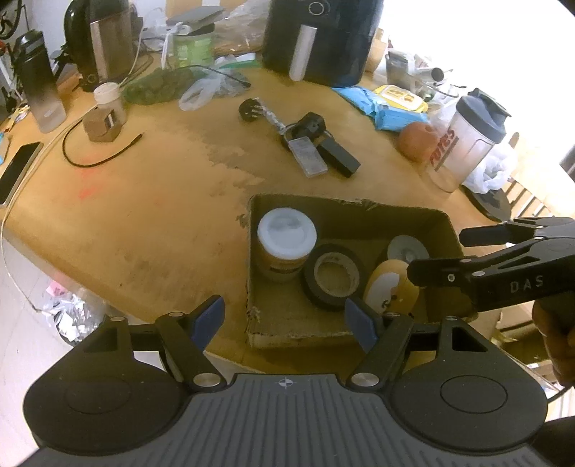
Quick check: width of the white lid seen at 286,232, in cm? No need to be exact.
5
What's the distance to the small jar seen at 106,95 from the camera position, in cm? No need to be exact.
32
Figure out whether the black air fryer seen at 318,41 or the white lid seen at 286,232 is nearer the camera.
white lid
